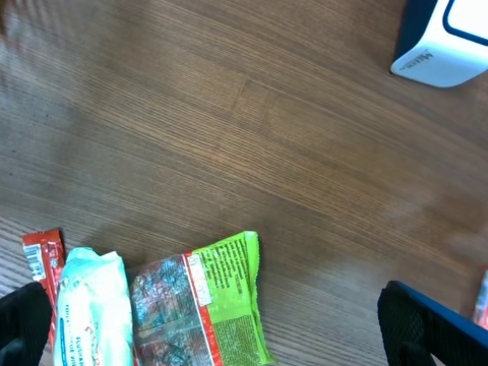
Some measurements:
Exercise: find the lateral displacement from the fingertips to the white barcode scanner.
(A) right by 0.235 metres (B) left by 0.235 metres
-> (A)
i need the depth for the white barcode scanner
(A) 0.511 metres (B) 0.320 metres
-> (B)
